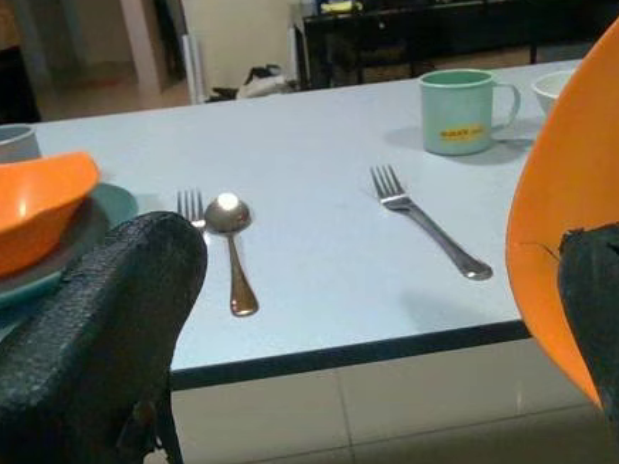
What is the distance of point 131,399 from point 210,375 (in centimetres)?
29.2

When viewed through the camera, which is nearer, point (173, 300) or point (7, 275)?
point (173, 300)

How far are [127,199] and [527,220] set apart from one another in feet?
1.277

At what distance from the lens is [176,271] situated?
0.293ft

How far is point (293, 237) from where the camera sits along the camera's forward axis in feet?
1.624

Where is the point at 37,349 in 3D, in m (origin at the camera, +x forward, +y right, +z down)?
(0.064, -0.029, 0.013)

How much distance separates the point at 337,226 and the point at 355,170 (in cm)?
12.6

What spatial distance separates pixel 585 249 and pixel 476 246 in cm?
36.6

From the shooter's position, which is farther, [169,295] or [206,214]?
[206,214]

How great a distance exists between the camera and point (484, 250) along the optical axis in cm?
44.0

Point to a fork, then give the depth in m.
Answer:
[429, 223], 0.480 m

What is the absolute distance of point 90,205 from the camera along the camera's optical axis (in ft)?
1.789

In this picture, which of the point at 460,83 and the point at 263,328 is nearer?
the point at 263,328

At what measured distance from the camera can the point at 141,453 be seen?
0.075m

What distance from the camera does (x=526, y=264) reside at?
0.237m

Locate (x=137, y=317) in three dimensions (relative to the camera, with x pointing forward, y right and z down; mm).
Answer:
(75, -22, 11)

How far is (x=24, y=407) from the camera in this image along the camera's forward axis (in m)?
0.058

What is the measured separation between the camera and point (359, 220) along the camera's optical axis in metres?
0.507
